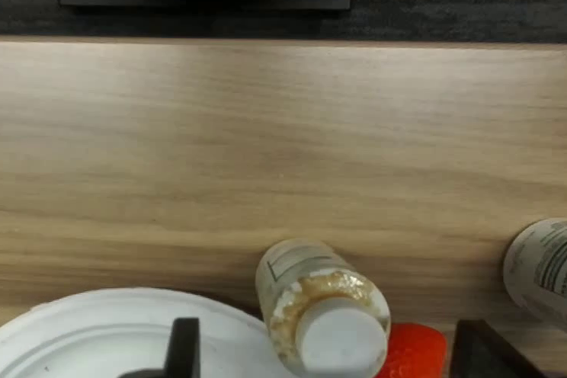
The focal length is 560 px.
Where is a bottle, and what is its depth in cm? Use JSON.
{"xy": [322, 302], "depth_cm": 17.4}
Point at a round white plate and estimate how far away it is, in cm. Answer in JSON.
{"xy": [88, 337], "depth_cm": 25.6}
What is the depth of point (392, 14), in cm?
125.6
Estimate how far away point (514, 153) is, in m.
0.25
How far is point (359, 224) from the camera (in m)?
0.26
